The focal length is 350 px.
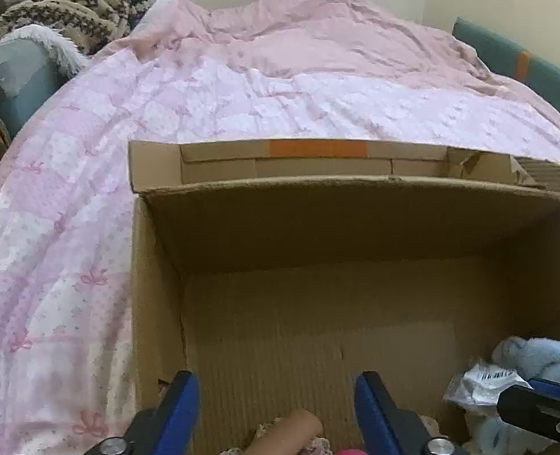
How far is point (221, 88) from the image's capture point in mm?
668

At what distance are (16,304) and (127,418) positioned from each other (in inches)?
5.83

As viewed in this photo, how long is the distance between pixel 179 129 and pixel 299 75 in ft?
1.48

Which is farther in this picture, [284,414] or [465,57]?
[465,57]

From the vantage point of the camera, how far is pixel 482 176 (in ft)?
1.01

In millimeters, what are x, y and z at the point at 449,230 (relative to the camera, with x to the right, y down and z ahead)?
(118, -1, 227)

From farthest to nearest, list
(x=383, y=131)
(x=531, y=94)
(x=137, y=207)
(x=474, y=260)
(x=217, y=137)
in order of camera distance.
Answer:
(x=531, y=94)
(x=383, y=131)
(x=217, y=137)
(x=474, y=260)
(x=137, y=207)

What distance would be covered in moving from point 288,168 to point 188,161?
0.10 m

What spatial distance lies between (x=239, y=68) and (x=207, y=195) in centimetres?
75.2

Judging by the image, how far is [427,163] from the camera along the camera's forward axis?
1.200 feet

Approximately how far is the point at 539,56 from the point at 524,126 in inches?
20.89

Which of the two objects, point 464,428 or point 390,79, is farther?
point 390,79

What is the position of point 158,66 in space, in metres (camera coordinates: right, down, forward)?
(-0.272, -0.381, 0.724)

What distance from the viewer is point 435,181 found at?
0.17m

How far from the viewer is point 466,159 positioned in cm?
33.8

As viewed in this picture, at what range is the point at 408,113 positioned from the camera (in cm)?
65.8

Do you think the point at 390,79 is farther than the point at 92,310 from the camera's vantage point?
Yes

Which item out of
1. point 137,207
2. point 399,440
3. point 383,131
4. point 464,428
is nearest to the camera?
point 399,440

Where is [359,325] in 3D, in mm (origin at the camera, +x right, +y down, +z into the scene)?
(57, 69, 241)

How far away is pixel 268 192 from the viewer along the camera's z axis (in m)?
0.17

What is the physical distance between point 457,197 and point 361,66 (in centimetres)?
92.2

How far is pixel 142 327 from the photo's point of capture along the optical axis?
0.434 ft

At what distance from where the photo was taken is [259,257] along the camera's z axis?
234 millimetres
